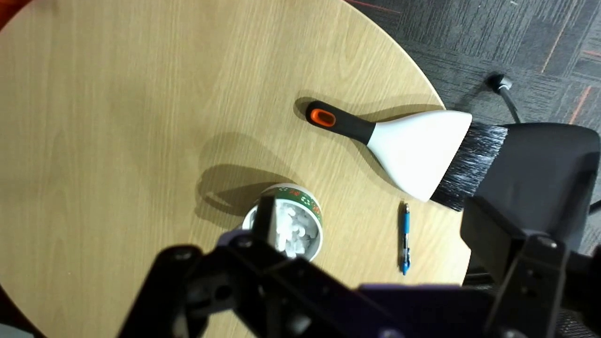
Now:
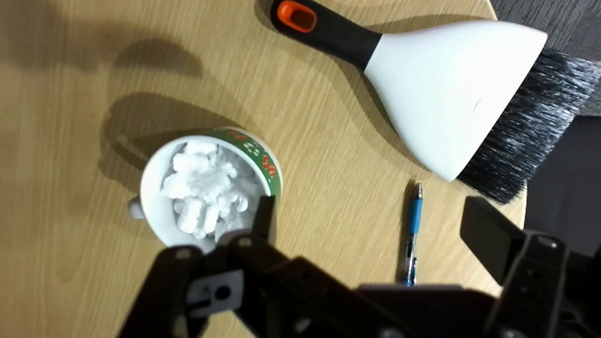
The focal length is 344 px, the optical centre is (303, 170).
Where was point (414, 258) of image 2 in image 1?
[408, 248]
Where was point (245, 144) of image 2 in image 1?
[301, 199]
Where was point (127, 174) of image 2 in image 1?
[214, 215]
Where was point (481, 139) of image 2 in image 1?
[441, 177]
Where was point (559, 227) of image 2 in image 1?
[515, 205]
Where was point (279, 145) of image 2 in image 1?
[315, 188]
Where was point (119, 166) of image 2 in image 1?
[209, 211]
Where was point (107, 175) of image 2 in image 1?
[201, 217]
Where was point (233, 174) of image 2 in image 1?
[292, 213]
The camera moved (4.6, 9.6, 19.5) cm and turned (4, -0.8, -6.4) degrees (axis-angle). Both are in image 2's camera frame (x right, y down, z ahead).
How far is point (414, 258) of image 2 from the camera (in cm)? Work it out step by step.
In image 1: (408, 248)
Lens distortion: small
With the camera's turn undone = (408, 248) rotated by (-4, 0.8, 6.4) degrees = (404, 286)
Disparity in y = 286 - 258 = 28 px
Pixels from centre = 286 - 170 = 116 px
Depth = (focal length * move down - pixels from centre * move ahead) / disparity = (344 * 9.6 - 116 * 19.5) / 28 = (3302.4 - 2262) / 28 = 1040.4 / 28 = 37.2 cm
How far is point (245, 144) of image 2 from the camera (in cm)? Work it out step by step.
In image 1: (301, 199)
Lens distortion: small
With the camera's turn undone = (301, 199) rotated by (-4, 0.8, 6.4) degrees = (301, 223)
Disparity in y = 223 - 144 = 79 px
Pixels from centre = 223 - 170 = 53 px
Depth = (focal length * move down - pixels from centre * move ahead) / disparity = (344 * 9.6 - 53 * 19.5) / 79 = (3302.4 - 1033.5) / 79 = 2268.9 / 79 = 28.7 cm
